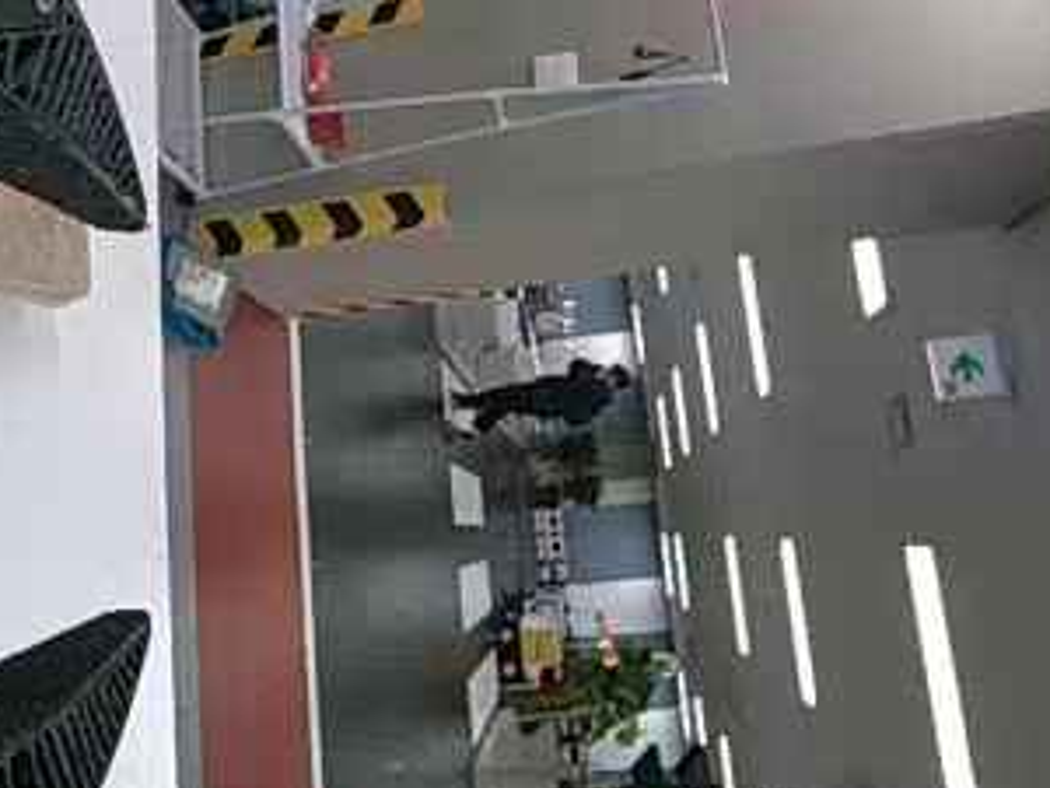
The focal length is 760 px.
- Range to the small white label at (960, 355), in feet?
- 9.0ft
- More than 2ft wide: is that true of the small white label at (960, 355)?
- no
